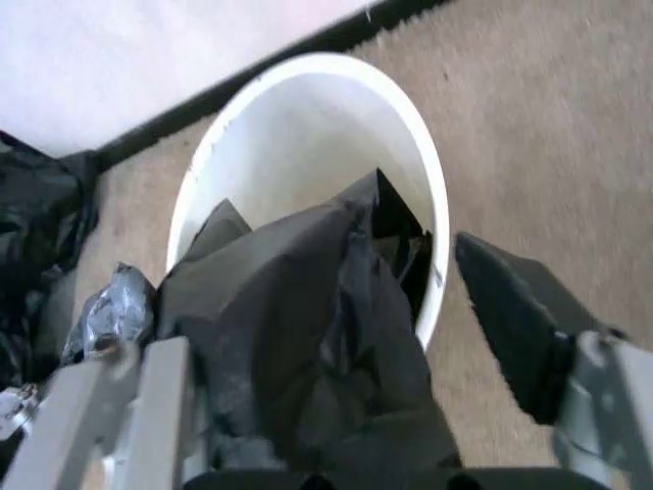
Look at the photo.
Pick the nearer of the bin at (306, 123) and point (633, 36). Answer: bin at (306, 123)
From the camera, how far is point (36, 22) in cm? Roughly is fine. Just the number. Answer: 53
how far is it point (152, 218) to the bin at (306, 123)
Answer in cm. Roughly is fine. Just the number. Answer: 53
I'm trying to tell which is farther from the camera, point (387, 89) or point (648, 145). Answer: point (648, 145)
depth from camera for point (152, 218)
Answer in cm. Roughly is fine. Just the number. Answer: 74
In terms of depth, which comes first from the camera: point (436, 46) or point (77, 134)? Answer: point (436, 46)
